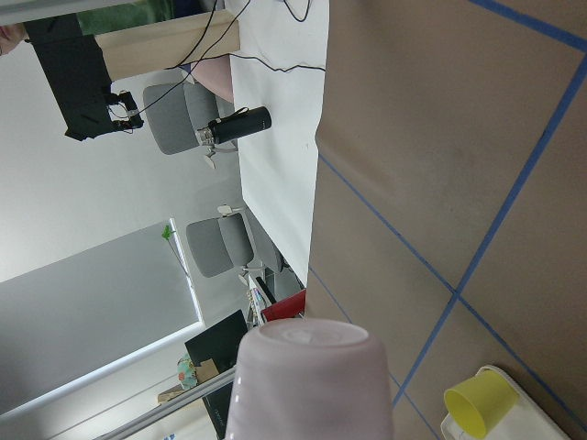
[INFO] depth of point column 309, row 50 (centimetres): 97.6
[INFO] depth of point column 372, row 161 (centimetres): 73.3
[INFO] closest to lens, point column 52, row 39 or point column 299, row 302: point column 52, row 39
[INFO] distance camera to point column 262, row 62 (centimetres): 121.5
[INFO] camera range gap point column 181, row 131 over point column 482, row 249 (centimetres): 210.3
[INFO] point column 482, row 249 ↔ point column 309, row 50 distance (centimetres): 62.4
